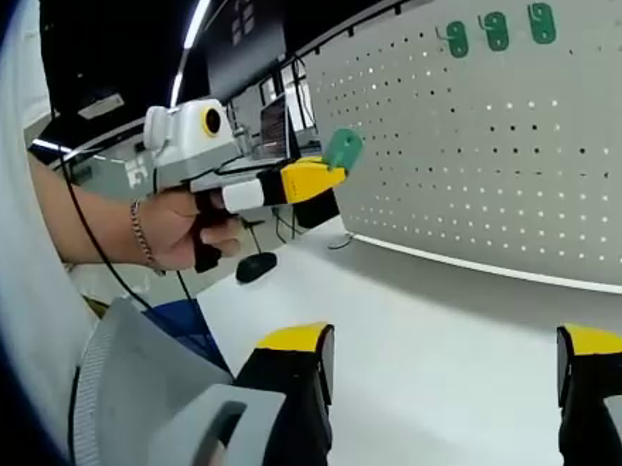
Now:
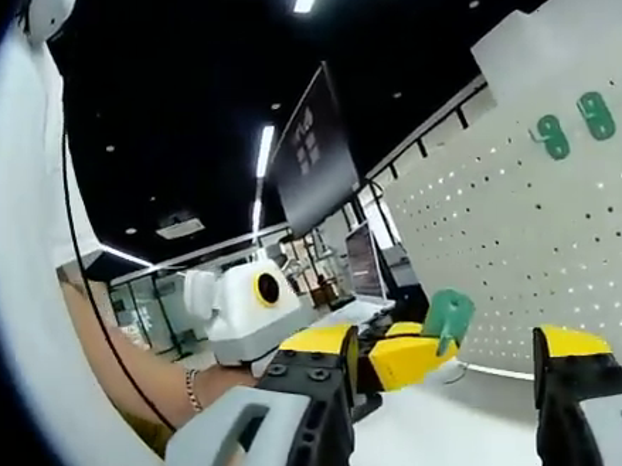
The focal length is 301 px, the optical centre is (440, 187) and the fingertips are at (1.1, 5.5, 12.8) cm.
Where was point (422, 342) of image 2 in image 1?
[321, 166]
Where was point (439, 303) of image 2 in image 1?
[336, 139]
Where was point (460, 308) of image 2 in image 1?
[352, 144]
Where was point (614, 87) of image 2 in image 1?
[516, 13]
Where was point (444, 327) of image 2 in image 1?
[337, 157]
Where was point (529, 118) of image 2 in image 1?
[442, 20]
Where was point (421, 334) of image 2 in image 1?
[321, 162]
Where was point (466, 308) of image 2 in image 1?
[357, 144]
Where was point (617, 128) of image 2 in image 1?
[510, 44]
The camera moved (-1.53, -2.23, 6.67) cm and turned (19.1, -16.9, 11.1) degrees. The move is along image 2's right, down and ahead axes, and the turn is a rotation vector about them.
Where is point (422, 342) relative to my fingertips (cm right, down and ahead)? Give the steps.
In image 1: (321, 166)
Lens distortion: too large to triangulate
Estimated depth ~ 15.0 cm
Right of the camera ~ -0.9 cm
Down from the camera ~ 8.5 cm
Offset = (right, down, depth) - fingertips = (-0.9, 8.5, 15.0) - (1.1, 5.5, 12.8) = (-2.0, 3.0, 2.2) cm
Between the fingers? no
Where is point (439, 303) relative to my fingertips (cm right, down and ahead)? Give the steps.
In image 1: (336, 139)
Lens distortion: too large to triangulate
Estimated depth ~ 16.3 cm
Right of the camera ~ 0.0 cm
Down from the camera ~ 6.6 cm
Offset = (right, down, depth) - fingertips = (0.0, 6.6, 16.3) - (1.1, 5.5, 12.8) = (-1.1, 1.1, 3.5) cm
Between the fingers? no
